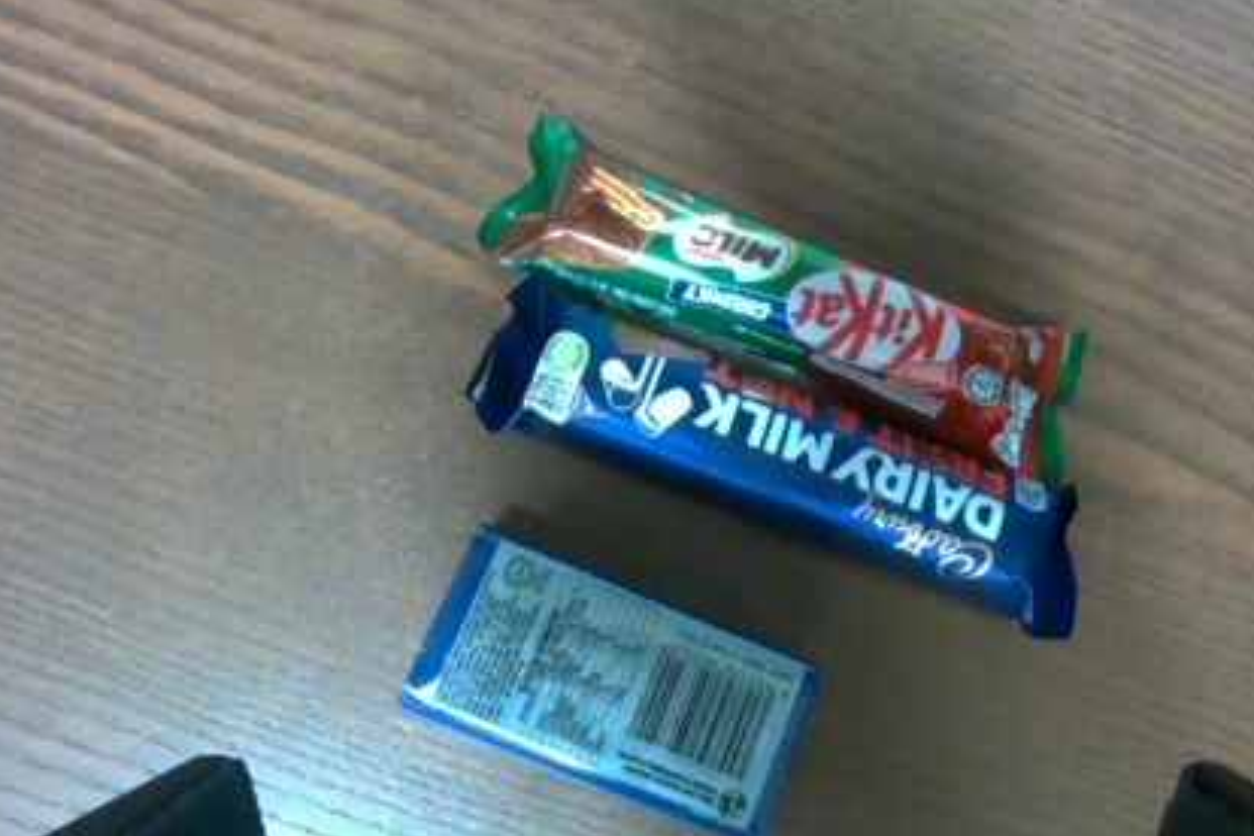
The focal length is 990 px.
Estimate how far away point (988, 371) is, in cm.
22.4
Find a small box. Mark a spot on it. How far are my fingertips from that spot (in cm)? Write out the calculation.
Where the fingertips would meet: pixel (690, 817), depth ≈ 9.5 cm
Small box: pixel (607, 676), depth ≈ 19.5 cm
Forward = object depth − fingertip depth = 19.5 − 9.5 = 10.0 cm
Right of the fingertips ≈ -1.7 cm
Down from the fingertips ≈ 0.7 cm
Straight-line distance = √(forward² + right² + down²) = √(10.0² + (-1.7)² + 0.7²) = 10.2 cm
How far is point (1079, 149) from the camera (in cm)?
26.3
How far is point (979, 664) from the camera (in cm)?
23.1
